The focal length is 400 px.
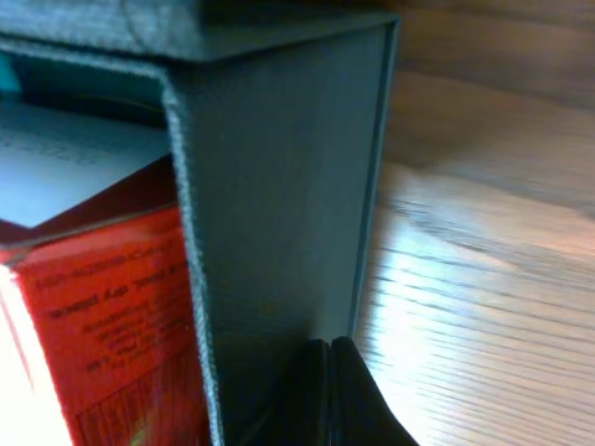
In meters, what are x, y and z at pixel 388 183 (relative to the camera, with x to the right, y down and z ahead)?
(0.027, -0.011, 0.116)

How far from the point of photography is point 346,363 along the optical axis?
8.0 cm

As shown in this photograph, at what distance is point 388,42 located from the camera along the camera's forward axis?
95 mm

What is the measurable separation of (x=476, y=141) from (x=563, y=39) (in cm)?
2.8

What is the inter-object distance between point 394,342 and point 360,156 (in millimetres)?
76

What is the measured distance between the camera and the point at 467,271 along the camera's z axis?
11.9cm

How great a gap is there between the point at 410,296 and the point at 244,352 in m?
0.077

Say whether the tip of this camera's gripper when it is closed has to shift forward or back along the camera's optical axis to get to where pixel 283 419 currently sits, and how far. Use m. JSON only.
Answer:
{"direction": "back", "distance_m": 0.032}

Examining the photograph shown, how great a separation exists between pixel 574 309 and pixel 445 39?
0.276 ft

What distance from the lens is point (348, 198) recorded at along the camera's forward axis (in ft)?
0.330

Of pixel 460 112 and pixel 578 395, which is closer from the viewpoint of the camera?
pixel 460 112

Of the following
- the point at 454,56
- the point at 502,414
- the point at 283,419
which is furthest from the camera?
the point at 502,414

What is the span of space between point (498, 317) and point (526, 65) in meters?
0.075

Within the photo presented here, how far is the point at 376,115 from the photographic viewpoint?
10.3 cm

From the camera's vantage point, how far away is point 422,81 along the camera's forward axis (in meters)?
0.099

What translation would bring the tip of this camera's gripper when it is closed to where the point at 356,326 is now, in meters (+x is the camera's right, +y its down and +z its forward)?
(0.016, 0.004, 0.052)

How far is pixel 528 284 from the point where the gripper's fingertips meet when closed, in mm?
66

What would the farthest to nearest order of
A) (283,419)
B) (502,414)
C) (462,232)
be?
(502,414) > (462,232) > (283,419)

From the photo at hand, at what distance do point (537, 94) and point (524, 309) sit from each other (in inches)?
2.51

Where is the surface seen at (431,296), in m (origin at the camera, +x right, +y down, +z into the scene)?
(0.044, 0.024, 0.128)

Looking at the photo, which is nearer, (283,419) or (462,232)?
(283,419)

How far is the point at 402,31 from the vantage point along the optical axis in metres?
0.095

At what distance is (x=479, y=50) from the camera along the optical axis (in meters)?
0.091

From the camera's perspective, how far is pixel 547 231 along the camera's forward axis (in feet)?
0.340

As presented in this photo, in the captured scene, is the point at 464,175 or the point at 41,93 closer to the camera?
the point at 464,175

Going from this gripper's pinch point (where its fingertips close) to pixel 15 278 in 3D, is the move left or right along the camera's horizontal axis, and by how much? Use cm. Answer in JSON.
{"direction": "left", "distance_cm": 4.4}

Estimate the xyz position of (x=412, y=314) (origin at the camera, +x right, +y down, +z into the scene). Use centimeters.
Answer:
(3.9, 3.1, 13.5)
